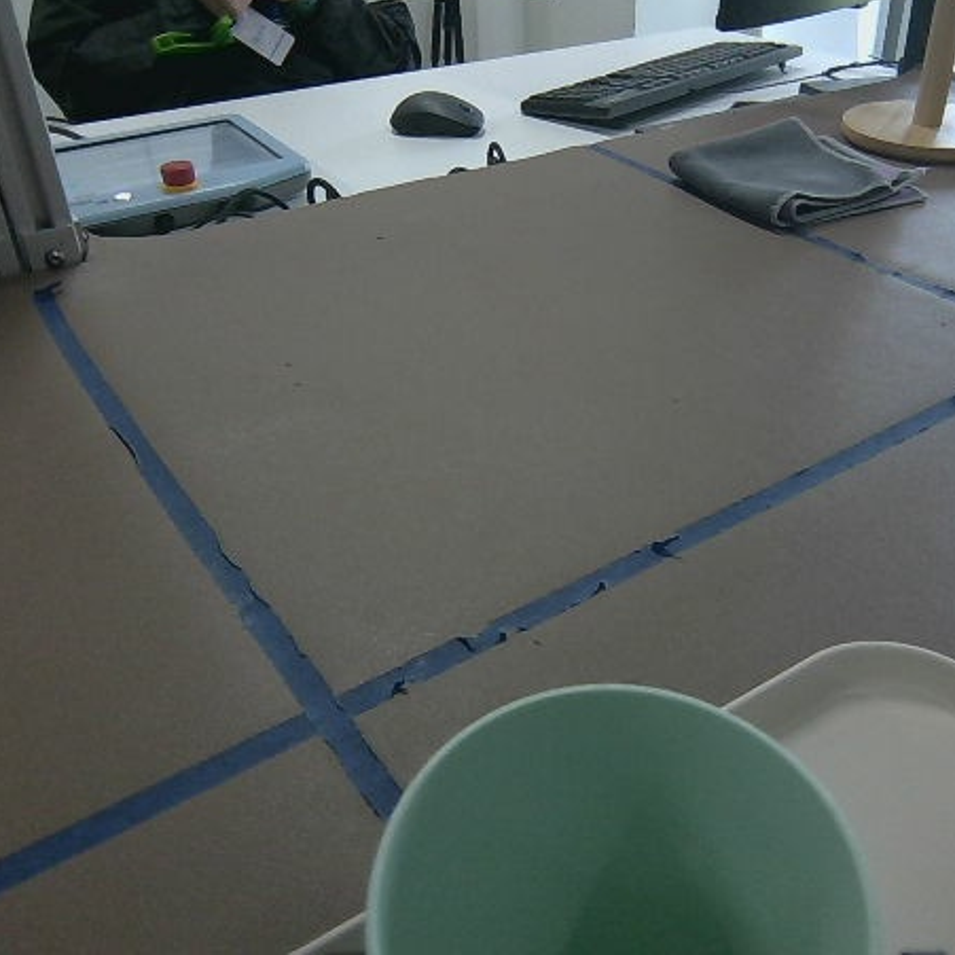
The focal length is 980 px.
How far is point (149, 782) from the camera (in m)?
0.267
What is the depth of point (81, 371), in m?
0.453
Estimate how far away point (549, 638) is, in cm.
31.2
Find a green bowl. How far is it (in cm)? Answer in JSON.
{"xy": [593, 818], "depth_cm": 19.3}
